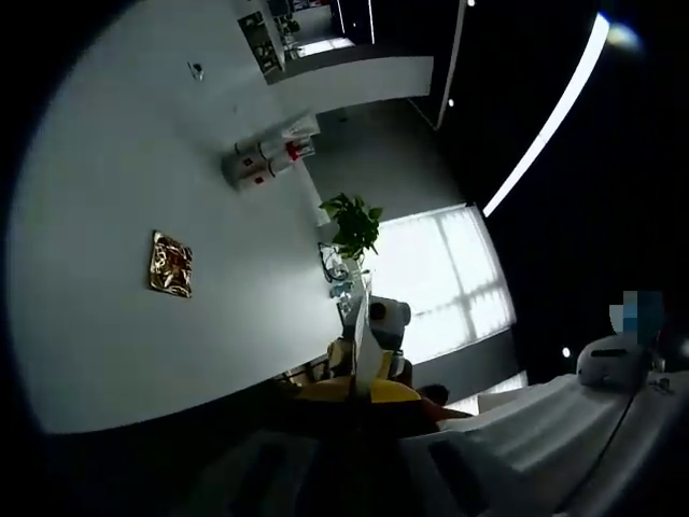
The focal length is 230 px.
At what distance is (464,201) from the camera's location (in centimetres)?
277.8

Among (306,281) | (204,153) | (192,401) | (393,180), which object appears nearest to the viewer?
(192,401)

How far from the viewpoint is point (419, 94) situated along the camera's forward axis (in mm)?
2349

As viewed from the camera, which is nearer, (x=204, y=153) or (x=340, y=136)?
(x=204, y=153)

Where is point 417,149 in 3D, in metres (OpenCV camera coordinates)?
(0.912, -1.833, 2.938)

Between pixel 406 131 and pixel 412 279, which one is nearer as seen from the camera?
pixel 412 279

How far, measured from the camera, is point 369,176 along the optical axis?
2.88 m

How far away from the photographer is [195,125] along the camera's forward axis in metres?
0.24

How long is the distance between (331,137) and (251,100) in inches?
115.71

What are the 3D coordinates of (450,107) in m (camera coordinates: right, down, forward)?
(1.396, -2.436, 2.478)

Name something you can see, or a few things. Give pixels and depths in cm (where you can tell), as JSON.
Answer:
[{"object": "large bright gridded window", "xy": [447, 275]}, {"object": "green leafy plant", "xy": [353, 224], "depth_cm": 123.9}, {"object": "wide white tabletop", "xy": [129, 215]}]

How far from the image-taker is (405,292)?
263.0 cm

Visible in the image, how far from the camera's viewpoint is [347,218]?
123.8 centimetres

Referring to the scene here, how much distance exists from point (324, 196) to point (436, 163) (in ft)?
5.55

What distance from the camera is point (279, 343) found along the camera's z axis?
1.364ft

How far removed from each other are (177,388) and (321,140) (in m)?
3.58

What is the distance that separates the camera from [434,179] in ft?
9.34

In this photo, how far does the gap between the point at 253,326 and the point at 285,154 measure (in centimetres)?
31.3
